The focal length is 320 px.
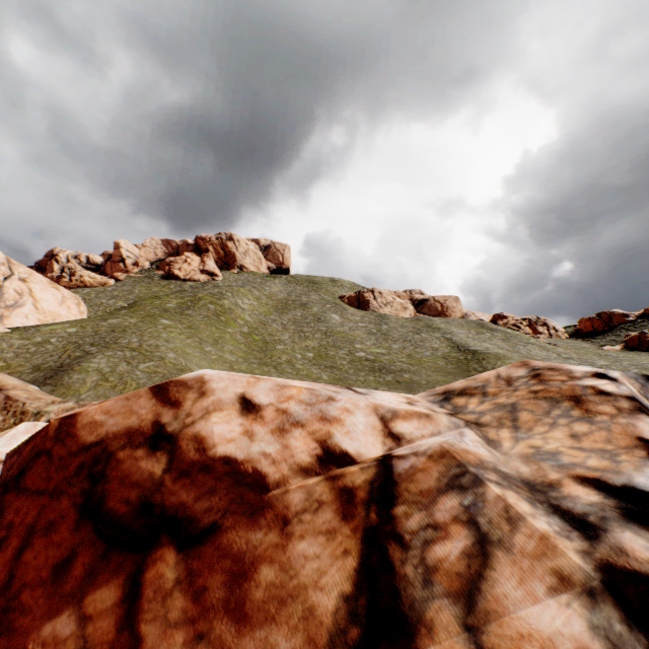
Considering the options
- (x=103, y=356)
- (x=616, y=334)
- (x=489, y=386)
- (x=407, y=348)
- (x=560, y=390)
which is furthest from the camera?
(x=616, y=334)

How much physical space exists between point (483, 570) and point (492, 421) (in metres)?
2.80

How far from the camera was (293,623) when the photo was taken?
10.2 ft

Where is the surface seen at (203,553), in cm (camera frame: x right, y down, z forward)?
(-132, 250, 355)

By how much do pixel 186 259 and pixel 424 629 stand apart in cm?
8296

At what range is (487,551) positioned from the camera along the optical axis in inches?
126

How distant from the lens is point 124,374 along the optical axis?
733 inches

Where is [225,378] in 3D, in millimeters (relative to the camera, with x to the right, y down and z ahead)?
(-1495, 820, 4906)

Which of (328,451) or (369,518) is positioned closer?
(369,518)

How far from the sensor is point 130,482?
398 cm

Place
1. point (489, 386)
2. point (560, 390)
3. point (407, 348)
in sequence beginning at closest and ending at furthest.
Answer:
point (560, 390) < point (489, 386) < point (407, 348)

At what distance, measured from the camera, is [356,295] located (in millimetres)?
69688

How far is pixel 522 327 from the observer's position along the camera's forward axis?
53.6m

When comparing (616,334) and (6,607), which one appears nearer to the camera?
(6,607)

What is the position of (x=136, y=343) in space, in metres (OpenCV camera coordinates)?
(-13.22, 1.32, 22.80)

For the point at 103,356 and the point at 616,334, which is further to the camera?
the point at 616,334

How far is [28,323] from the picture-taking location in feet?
88.8

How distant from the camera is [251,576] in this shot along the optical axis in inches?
133

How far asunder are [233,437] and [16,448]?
3.11 meters

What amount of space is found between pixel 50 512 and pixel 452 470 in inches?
190

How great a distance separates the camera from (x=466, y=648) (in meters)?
2.71

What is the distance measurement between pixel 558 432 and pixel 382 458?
286 centimetres

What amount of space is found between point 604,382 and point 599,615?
4.26 m
